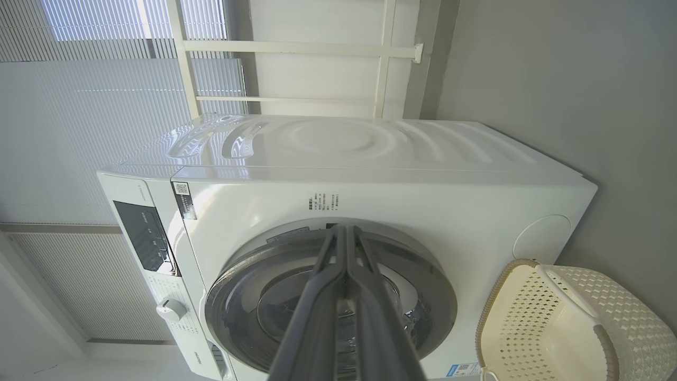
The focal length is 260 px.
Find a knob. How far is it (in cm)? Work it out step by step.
Position in the image: (170, 308)
Edge pixels: (161, 301), (180, 318)
Size in pixels = √((180 − 161)² + (318 − 301)²) = 25 px
Real size ≈ 4.9 cm
Distance = focal length × real size / size in pixels = 260 × 4.9 / 25 = 51.0 cm
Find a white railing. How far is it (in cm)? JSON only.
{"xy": [386, 52], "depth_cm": 103.5}
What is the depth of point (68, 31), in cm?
102.3
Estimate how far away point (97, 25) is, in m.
1.021
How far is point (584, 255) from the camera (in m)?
0.452
